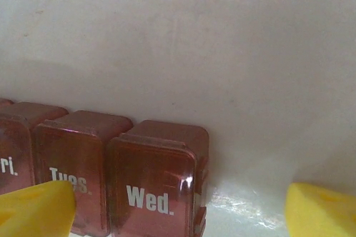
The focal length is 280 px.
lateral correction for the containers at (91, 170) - 2.7 cm to the left.
